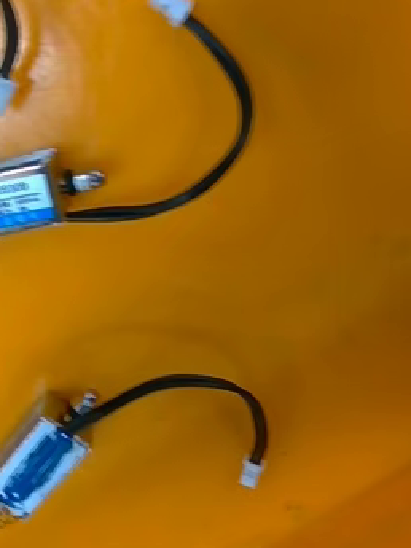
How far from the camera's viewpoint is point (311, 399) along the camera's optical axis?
177 millimetres

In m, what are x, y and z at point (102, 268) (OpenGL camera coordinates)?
(-0.026, 0.001, -0.155)

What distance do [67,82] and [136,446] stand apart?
0.10 metres

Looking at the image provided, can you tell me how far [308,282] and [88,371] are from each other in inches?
2.46

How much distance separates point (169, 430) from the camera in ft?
0.57

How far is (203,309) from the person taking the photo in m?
0.16

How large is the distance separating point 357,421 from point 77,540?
9.0cm

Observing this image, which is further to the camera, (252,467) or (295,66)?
(252,467)

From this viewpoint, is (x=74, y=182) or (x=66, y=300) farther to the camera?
(x=66, y=300)

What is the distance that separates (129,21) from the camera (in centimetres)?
13.8

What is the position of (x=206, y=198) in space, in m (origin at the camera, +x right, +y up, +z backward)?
(0.000, 0.018, -0.154)

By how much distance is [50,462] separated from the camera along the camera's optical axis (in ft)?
0.51

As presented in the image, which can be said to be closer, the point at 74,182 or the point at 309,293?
the point at 74,182

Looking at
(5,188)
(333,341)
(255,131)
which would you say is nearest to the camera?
(5,188)

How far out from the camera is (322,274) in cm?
16.5

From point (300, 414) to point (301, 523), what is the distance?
0.04 meters

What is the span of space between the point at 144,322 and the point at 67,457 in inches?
1.57

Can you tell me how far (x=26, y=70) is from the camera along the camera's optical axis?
13.8cm

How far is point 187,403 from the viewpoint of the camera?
17.2 cm

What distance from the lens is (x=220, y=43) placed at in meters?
0.14

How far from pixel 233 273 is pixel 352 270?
3.2 centimetres

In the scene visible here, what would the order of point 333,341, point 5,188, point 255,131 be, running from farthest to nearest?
point 333,341
point 255,131
point 5,188

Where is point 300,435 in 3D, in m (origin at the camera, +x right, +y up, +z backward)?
(0.027, -0.047, -0.180)
